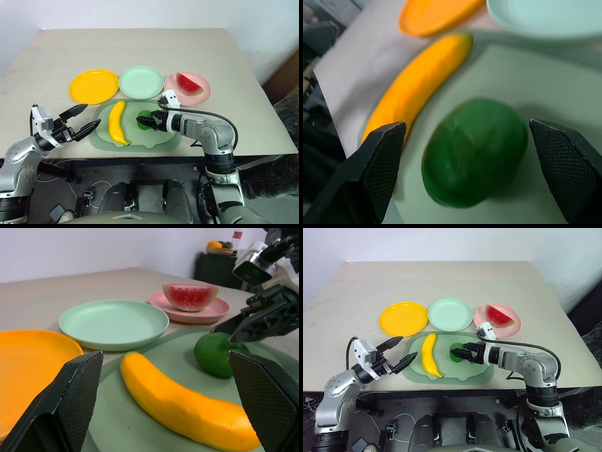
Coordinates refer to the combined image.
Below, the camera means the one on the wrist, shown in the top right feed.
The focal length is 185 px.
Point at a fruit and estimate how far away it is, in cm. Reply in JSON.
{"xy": [475, 150], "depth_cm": 8.7}
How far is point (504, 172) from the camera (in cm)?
9.7
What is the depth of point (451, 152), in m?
0.089
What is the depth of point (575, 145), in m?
0.066
